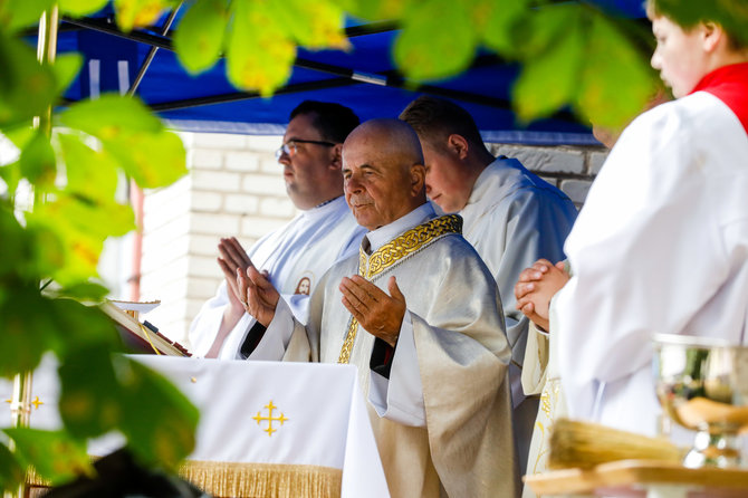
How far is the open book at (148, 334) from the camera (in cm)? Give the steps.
Edges: (99, 304), (186, 356)
Physical size ≈ 19.8 cm
Size in the image = √((186 − 99)² + (356 − 304)²) = 101 px
Focal length ≈ 3300 px
Distance = focal length × physical size ÷ size in the image = 3300 × 19.8 ÷ 101 = 646.9 cm
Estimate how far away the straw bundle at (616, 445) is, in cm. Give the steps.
Edges: (548, 447), (686, 451)
Physical size ≈ 16.2 cm
Size in the image = √((686 − 548)² + (451 − 447)²) = 138 px
Distance = focal length × physical size ÷ size in the image = 3300 × 16.2 ÷ 138 = 387.4 cm
